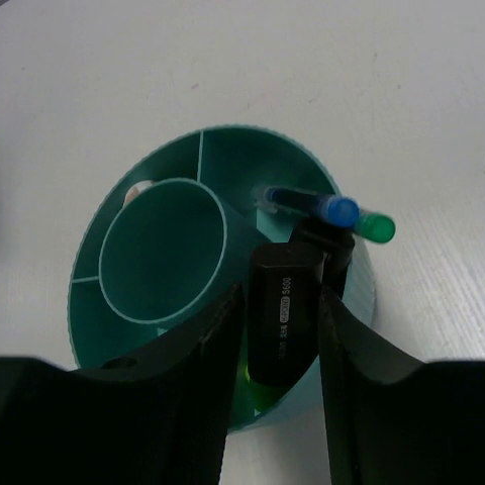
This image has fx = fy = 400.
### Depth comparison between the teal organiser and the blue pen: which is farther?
the teal organiser

